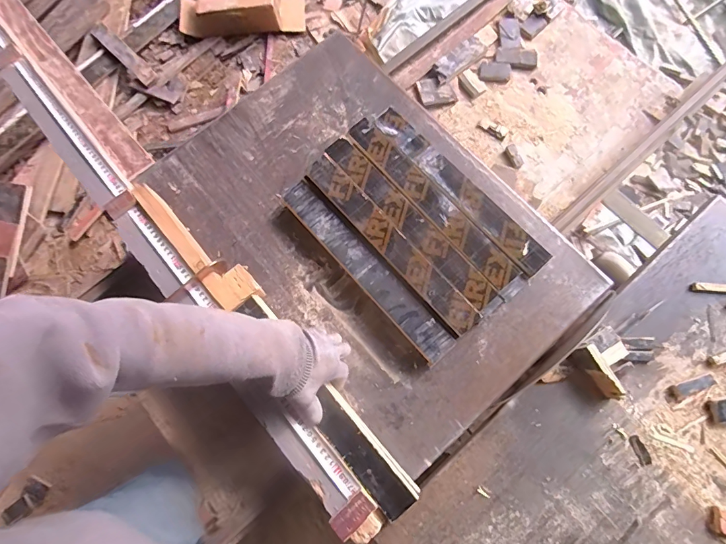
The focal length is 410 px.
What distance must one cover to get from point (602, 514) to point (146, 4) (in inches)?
87.14

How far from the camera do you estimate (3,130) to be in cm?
142.2

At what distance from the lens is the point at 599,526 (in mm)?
597

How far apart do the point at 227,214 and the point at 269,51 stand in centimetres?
119.4

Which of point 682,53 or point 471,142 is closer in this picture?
point 471,142

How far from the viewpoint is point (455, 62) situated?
2.885 ft

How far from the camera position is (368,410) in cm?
64.2

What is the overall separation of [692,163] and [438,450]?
1.521m

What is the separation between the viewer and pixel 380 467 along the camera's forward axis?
1.863 feet

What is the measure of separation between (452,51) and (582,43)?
0.294 metres

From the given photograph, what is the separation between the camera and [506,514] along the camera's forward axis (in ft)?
1.983

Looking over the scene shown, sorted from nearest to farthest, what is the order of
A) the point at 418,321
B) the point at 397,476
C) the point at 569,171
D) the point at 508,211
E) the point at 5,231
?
the point at 397,476
the point at 418,321
the point at 508,211
the point at 569,171
the point at 5,231

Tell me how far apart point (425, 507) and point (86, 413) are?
48.2 cm

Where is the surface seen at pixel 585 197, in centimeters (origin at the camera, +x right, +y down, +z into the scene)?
(43.2, -14.5, 79.0)

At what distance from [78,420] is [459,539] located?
20.83 inches

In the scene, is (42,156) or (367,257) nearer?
(367,257)

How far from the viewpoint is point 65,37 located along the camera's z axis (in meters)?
1.560

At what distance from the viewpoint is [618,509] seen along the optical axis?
0.601m

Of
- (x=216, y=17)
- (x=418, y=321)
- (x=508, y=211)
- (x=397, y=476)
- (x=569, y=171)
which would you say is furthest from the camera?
(x=216, y=17)

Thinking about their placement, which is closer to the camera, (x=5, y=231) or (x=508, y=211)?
(x=508, y=211)

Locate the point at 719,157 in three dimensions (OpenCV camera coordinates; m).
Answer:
(1.302, -0.419, 1.484)

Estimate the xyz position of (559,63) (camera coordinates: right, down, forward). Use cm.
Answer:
(42.7, -45.3, 88.7)

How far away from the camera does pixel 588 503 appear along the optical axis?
0.605 meters
